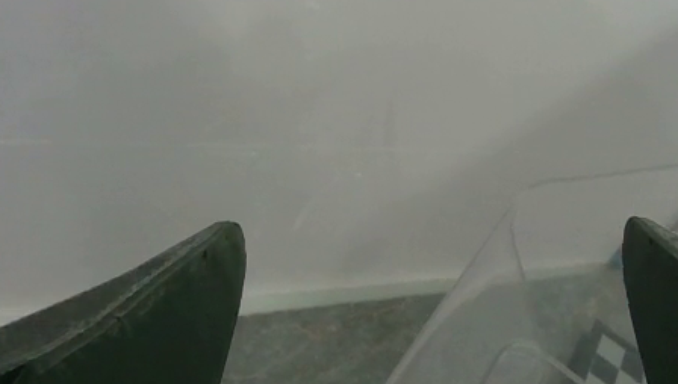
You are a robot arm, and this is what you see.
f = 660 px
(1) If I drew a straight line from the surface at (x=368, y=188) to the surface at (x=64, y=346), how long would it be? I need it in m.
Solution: About 0.618 meters.
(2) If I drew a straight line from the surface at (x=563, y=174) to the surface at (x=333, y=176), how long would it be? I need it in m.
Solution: About 0.301 meters.
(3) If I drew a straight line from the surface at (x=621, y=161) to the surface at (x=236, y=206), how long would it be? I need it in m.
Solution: About 0.477 meters.
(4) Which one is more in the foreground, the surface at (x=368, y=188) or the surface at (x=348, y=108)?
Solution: The surface at (x=348, y=108).
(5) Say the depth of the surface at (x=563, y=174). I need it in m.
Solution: About 0.779 meters.
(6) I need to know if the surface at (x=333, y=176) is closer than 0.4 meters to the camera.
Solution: No.
